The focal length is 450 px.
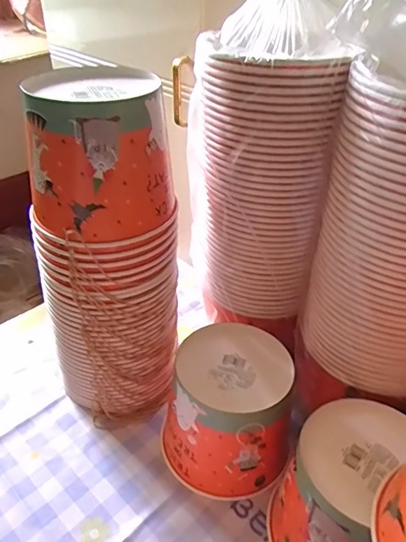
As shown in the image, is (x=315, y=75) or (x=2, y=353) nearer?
(x=315, y=75)

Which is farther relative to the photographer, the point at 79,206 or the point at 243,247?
the point at 243,247

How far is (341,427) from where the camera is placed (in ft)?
1.46

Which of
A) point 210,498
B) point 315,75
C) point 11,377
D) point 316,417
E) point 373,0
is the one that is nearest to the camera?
point 373,0

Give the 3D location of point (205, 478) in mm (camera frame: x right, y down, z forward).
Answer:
(3, 231, 504)

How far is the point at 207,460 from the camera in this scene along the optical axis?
1.613ft

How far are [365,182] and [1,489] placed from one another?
50.3cm

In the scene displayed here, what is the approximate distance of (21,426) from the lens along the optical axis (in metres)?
0.57

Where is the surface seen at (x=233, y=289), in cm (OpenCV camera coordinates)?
(3.7, 2.3, 55.7)

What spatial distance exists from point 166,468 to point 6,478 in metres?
0.18

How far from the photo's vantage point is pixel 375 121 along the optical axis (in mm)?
350

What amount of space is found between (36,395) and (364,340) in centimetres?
43.5

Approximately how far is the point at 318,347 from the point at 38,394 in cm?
38.2

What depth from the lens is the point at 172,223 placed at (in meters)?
0.50

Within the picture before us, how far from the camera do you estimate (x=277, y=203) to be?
47.5 cm

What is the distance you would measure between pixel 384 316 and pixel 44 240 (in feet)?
1.13

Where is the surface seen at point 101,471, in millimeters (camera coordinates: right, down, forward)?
(-120, 237, 533)

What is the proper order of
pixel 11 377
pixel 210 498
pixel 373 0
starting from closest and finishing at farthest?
pixel 373 0 → pixel 210 498 → pixel 11 377

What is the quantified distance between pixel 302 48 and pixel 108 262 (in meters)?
0.27

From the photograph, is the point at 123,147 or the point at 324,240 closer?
the point at 123,147

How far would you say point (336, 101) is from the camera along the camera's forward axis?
0.41 meters

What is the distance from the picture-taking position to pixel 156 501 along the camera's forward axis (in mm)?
508

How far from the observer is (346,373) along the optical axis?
481 mm
